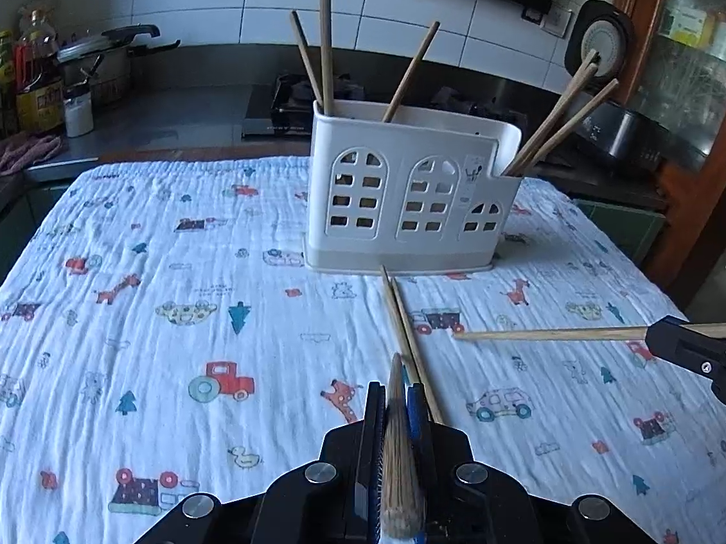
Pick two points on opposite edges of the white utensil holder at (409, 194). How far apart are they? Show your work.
True span: about 15.5 cm
Opposite edges: (409, 272), (419, 108)
Span in the image = sqrt((419 - 409)^2 + (272 - 108)^2) = 164 px
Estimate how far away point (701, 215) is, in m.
0.866
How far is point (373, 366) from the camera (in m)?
0.282
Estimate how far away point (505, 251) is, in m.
0.448
